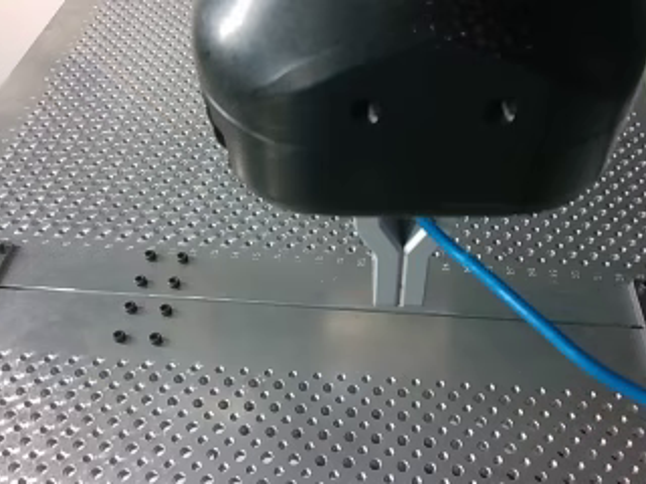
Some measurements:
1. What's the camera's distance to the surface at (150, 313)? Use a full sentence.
The estimated depth of the surface at (150, 313) from the camera is 54.0 cm.
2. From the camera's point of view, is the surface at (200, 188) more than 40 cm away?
yep
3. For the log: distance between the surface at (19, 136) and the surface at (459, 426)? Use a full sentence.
In the real scene, the surface at (19, 136) and the surface at (459, 426) are separated by 56.9 cm, point to point.
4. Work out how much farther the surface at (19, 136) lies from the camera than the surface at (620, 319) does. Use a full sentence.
The depth of the surface at (19, 136) exceeds that of the surface at (620, 319) by 18.3 cm.
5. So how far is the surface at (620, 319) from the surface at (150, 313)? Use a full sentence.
The 3D distance between the surface at (620, 319) and the surface at (150, 313) comes to 41.1 cm.
